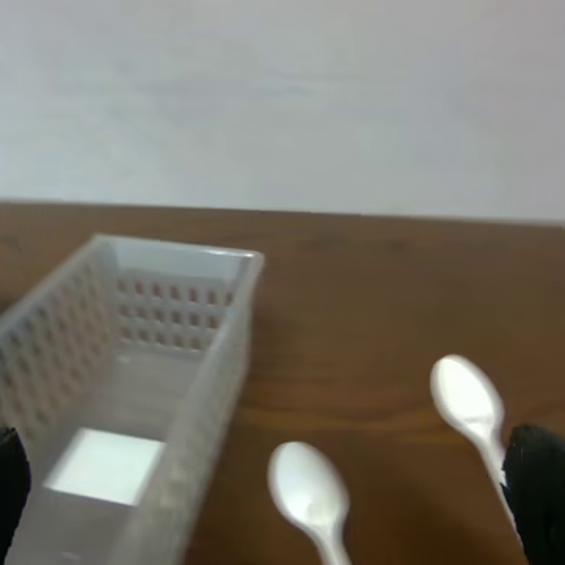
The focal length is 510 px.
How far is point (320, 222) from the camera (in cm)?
59.4
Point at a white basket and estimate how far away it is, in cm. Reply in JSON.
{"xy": [115, 353], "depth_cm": 37.8}
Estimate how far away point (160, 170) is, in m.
0.61
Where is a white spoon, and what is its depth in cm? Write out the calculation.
Location: (303, 481)
Edge pixels: (288, 520), (344, 487)
Apparent size = sqrt((344 - 288)^2 + (520 - 487)^2) = 65 px
Physical size ≈ 3.7 cm
Depth = focal length * physical size / apparent size = 510 * 3.7 / 65 = 29.0 cm
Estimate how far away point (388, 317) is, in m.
0.43
